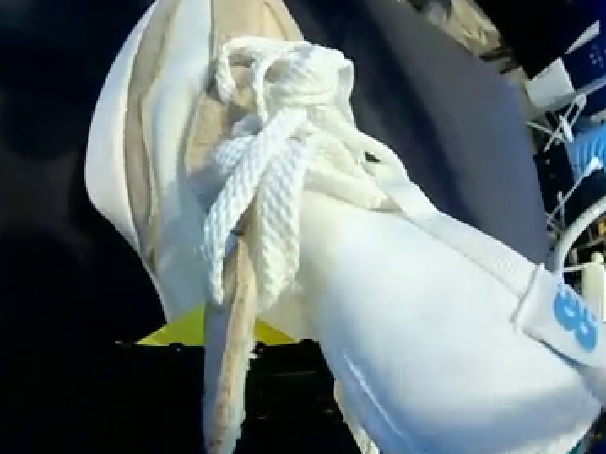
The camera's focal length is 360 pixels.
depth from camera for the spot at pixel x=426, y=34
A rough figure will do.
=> 49 centimetres
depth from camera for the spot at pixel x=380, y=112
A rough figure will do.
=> 36 centimetres
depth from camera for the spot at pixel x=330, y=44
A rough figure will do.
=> 34 centimetres
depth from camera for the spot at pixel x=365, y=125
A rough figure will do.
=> 33 centimetres
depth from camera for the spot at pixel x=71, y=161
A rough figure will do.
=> 18 centimetres
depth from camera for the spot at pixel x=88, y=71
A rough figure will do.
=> 19 centimetres
